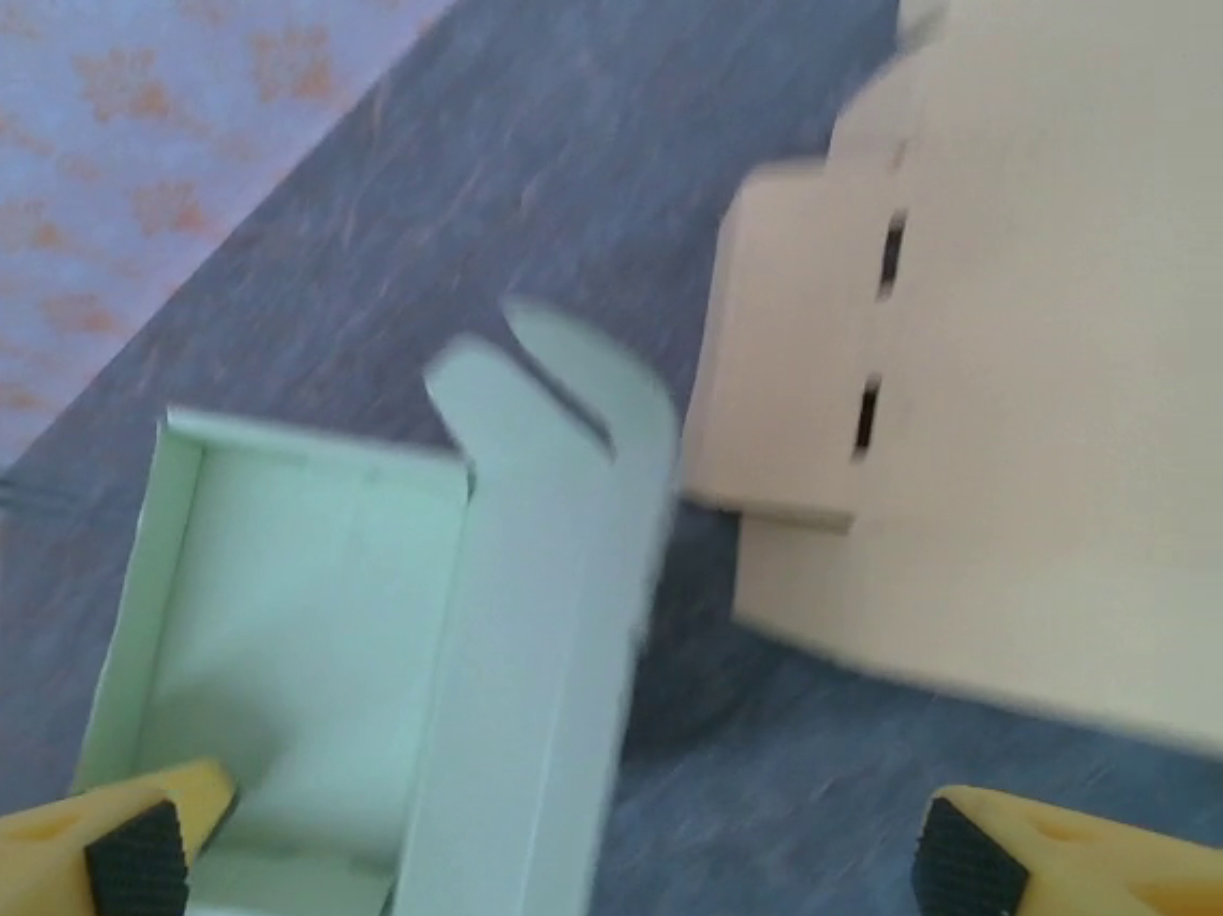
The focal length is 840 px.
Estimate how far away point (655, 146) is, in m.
0.330
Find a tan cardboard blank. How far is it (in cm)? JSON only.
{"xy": [801, 245], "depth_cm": 24.0}
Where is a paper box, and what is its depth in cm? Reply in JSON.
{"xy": [395, 631], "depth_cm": 28.7}
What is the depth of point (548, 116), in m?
0.375
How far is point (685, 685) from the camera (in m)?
0.275
